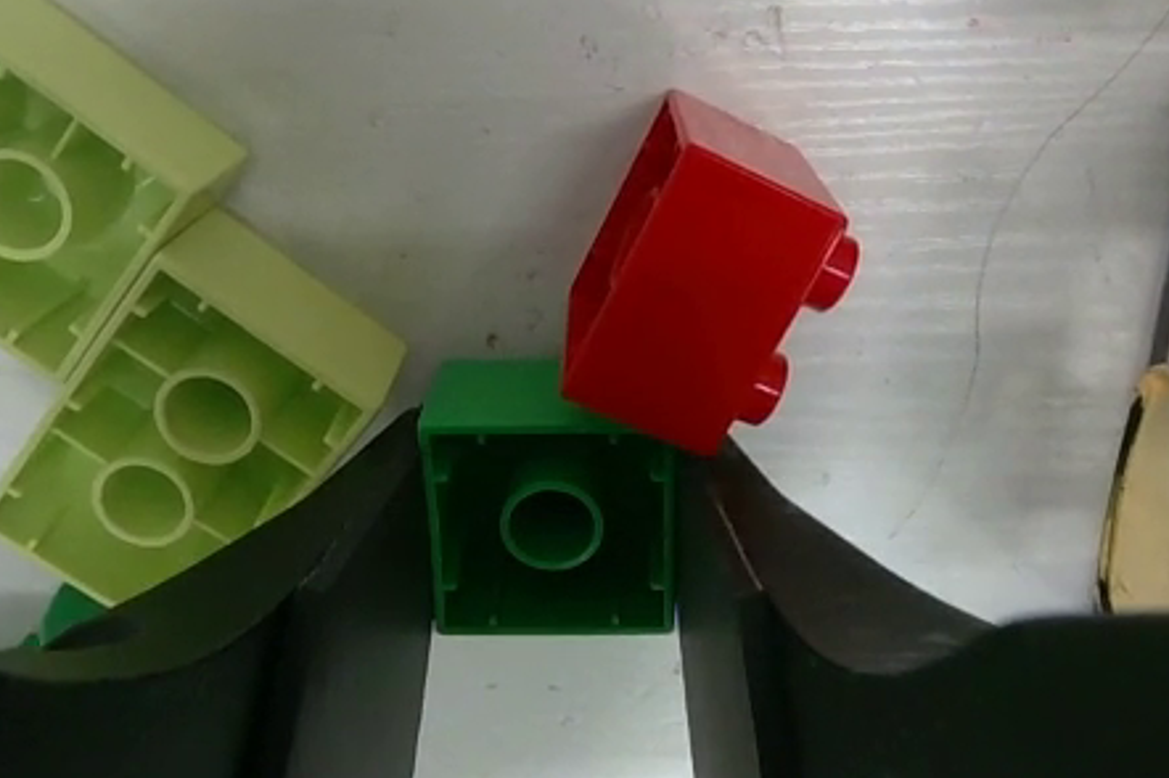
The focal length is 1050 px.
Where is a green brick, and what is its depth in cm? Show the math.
Location: (551, 498)
Opposite edges: (547, 361), (547, 633)
Apparent size = 633 - 361 = 272 px
Real size ≈ 3.5 cm
Depth = focal length * real size / apparent size = 1050 * 3.5 / 272 = 13.5 cm
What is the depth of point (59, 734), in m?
0.046
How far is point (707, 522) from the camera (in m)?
0.101
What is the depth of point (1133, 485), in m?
0.125
